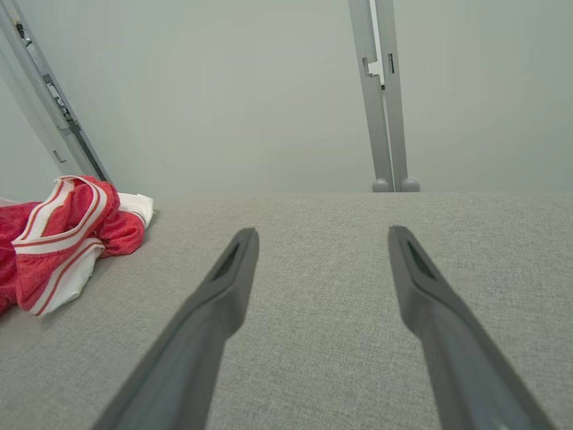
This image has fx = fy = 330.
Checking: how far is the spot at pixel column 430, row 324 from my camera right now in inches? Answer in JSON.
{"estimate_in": 3.0}

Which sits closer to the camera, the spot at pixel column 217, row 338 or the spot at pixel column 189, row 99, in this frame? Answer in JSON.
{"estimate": "spot at pixel column 217, row 338"}

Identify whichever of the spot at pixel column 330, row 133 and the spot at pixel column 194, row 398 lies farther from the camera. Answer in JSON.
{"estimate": "spot at pixel column 330, row 133"}

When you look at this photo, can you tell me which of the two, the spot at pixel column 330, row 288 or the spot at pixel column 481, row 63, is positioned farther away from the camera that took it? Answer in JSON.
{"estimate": "spot at pixel column 481, row 63"}

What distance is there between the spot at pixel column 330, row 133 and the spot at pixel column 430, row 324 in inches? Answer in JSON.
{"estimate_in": 28.2}

